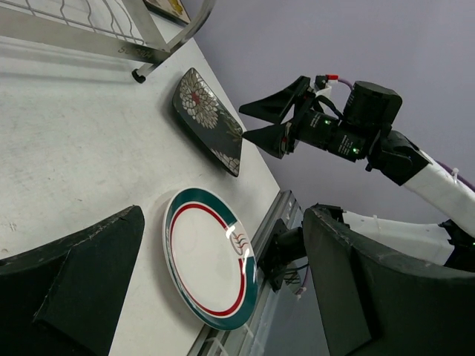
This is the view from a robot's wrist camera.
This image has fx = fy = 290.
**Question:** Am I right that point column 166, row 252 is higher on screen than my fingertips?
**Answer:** No.

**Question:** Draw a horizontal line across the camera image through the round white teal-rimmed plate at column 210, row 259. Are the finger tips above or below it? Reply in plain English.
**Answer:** The finger tips appear above the round white teal-rimmed plate at column 210, row 259 in the camera image.

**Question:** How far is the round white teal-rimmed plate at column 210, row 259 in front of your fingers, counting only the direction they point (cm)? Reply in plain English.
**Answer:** Estimated 9.5 centimetres.

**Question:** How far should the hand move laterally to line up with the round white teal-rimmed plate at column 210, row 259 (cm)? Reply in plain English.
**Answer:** My estimate is 2.6 centimetres left.

